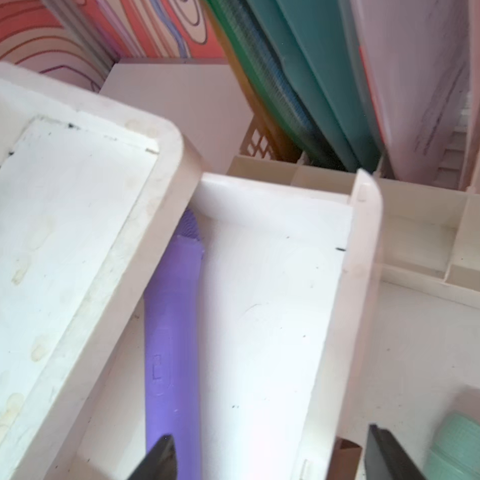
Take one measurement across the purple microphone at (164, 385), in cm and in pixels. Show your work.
Physical size ≈ 3.3 cm
Edges: (144, 385), (197, 385)
Apparent size = 197 - 144 = 53 px
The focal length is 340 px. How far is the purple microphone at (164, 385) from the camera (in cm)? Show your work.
Depth = focal length * physical size / apparent size = 340 * 3.3 / 53 = 21.2 cm
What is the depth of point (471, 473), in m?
0.265
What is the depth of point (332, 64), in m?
0.256
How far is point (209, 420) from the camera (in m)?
0.225
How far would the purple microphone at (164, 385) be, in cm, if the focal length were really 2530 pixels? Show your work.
Depth = focal length * physical size / apparent size = 2530 * 3.3 / 53 = 157.5 cm
